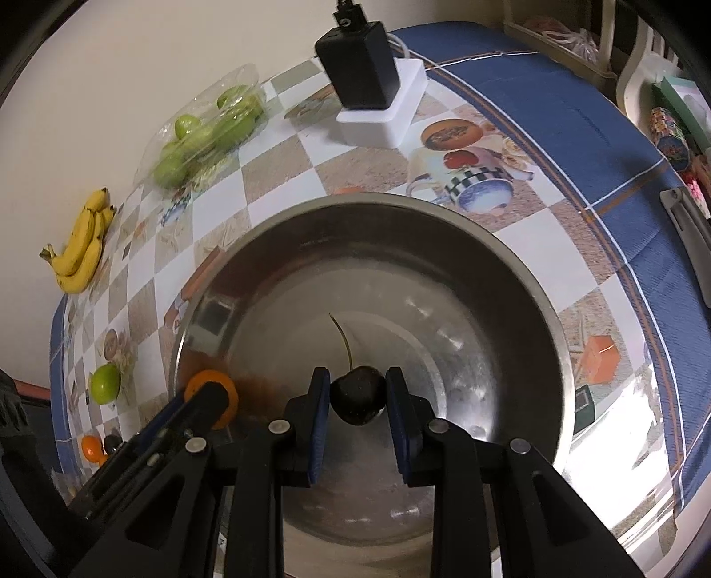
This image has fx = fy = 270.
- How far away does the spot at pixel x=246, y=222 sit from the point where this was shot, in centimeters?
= 20.6
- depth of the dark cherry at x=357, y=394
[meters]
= 0.115
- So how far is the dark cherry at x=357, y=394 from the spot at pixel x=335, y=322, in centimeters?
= 5.2
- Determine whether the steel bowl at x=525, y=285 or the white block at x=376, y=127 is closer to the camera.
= steel bowl
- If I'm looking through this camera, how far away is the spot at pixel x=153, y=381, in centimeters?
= 19.9
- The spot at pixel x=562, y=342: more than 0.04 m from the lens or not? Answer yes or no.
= Yes.
